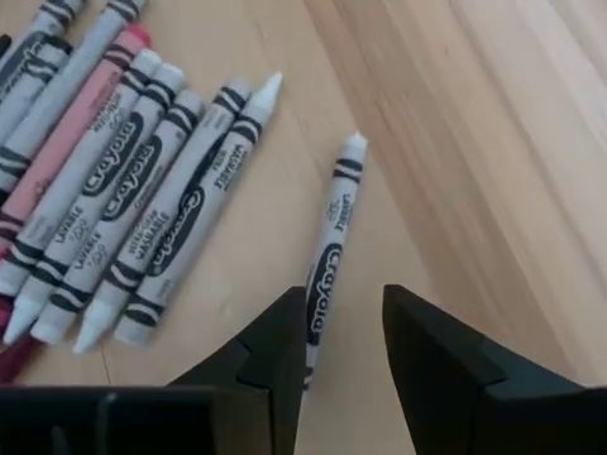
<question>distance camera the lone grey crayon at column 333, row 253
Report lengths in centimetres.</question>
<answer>~11.9 cm</answer>
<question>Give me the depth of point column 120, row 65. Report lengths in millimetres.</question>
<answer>~130 mm</answer>
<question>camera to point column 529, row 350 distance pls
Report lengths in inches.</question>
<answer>~4.7 in</answer>
